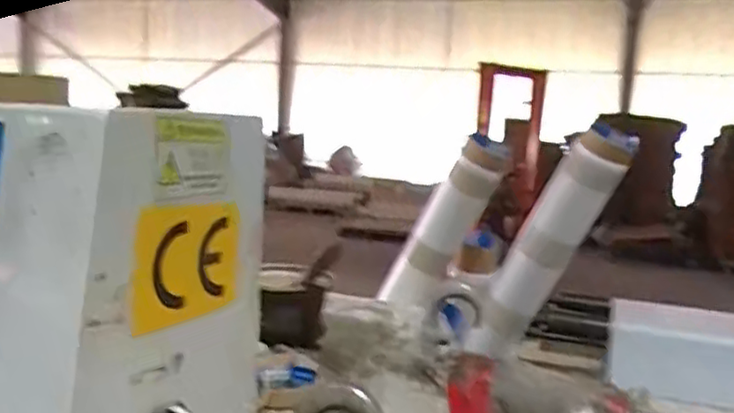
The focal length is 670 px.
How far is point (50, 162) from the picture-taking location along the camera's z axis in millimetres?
365

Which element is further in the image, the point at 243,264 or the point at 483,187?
the point at 483,187

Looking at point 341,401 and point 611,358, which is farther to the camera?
point 611,358

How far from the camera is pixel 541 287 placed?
3.709 ft

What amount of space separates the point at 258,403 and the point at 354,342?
316mm

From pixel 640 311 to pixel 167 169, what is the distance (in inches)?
74.85

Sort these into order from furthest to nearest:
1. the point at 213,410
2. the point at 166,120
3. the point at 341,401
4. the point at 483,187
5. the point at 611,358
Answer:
the point at 611,358 > the point at 483,187 > the point at 341,401 > the point at 213,410 > the point at 166,120

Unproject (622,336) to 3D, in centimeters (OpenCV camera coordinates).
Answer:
(71.5, 36.4, 188.9)

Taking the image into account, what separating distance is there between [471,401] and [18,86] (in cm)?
56.5

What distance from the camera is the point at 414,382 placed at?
0.78 metres

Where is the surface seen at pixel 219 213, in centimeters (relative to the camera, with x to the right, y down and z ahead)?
(-10.6, 0.5, 48.3)

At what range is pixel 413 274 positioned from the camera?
4.163ft

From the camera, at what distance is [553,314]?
1.99m

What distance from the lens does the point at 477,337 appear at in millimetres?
1166

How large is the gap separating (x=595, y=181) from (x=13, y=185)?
0.84 meters

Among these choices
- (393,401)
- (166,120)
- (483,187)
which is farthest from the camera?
(483,187)

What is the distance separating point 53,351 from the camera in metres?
0.37

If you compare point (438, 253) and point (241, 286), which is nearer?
point (241, 286)

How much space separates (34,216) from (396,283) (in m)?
0.93

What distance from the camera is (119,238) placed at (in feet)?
1.30

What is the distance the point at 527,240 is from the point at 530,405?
0.40 m

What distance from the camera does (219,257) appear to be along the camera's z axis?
0.49 m

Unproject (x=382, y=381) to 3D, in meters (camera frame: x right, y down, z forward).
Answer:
(0.018, 0.205, 0.789)
